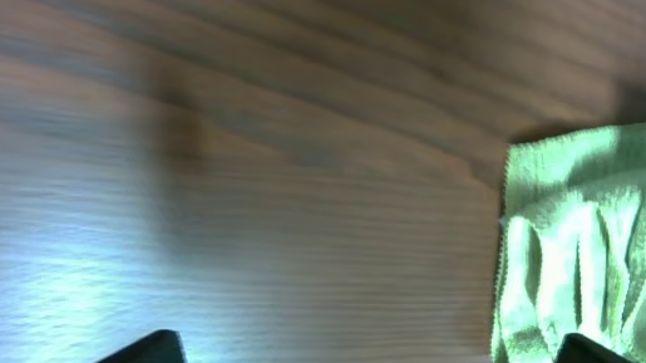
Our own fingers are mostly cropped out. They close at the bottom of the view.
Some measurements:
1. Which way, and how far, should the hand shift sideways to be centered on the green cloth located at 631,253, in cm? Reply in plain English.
13.2 cm to the right.
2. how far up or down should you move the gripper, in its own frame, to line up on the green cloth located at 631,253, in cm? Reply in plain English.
Go 3.5 cm down.
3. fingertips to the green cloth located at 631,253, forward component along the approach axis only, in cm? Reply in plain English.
Something like 9.9 cm.
